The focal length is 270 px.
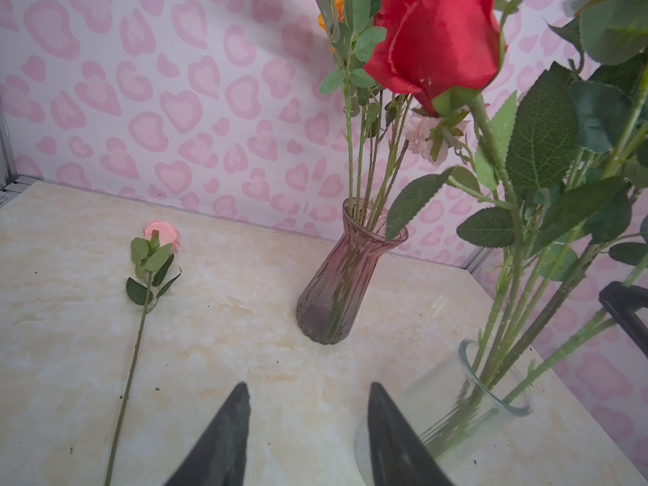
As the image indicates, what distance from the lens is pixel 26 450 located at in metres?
0.230

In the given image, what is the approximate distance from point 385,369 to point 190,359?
0.308 meters

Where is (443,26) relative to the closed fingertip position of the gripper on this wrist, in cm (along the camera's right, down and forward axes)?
(5.5, -13.2, 1.9)

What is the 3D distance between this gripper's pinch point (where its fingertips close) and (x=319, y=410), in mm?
320

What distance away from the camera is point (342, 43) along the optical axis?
1.024 feet

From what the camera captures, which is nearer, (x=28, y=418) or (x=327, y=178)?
(x=28, y=418)

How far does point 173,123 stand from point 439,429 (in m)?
0.610

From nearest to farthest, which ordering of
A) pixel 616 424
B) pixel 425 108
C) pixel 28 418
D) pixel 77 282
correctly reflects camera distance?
1. pixel 425 108
2. pixel 28 418
3. pixel 77 282
4. pixel 616 424

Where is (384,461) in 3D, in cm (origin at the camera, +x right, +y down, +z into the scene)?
(1.6, 5.6, 7.6)

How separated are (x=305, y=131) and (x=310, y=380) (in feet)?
1.479

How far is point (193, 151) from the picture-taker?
54.7 cm

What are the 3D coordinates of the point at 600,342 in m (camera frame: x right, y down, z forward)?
(0.609, 0.205, 0.646)

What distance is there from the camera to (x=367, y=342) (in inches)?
19.57

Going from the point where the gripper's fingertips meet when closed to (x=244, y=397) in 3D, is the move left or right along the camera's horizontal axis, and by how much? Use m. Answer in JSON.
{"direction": "left", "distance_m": 0.019}

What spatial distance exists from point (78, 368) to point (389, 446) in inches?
14.96

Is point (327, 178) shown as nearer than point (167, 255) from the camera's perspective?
No

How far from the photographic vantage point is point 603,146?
0.547 ft

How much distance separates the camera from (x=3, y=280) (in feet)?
1.074

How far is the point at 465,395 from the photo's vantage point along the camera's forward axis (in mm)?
249

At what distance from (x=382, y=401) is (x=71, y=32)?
25.17 inches

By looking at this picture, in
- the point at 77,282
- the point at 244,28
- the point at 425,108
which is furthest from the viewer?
the point at 244,28

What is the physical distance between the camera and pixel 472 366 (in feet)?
0.881

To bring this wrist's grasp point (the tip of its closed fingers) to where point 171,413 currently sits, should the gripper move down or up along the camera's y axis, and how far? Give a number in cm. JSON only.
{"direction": "down", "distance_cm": 13.0}

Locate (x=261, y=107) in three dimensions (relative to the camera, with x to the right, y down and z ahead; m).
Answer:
(-0.127, -0.252, 0.533)

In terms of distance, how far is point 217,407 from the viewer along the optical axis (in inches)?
12.68

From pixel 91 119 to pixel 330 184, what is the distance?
488mm

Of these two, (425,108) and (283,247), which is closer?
(425,108)
